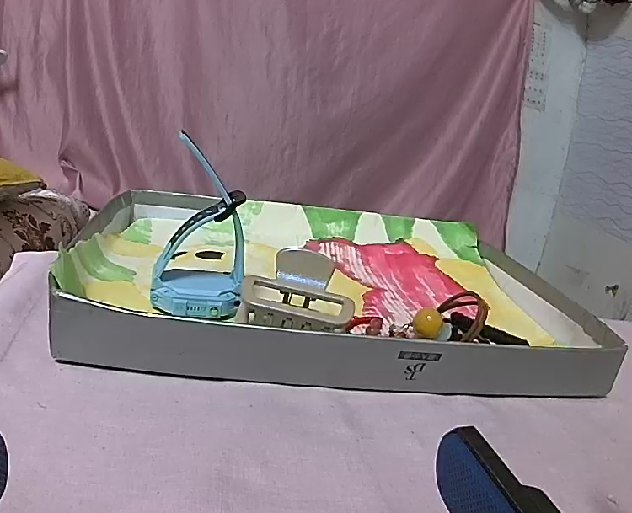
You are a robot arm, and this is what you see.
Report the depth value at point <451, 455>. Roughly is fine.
0.11 m

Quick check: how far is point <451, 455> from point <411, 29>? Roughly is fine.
1.37 m

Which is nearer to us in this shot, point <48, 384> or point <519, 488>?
point <519, 488>

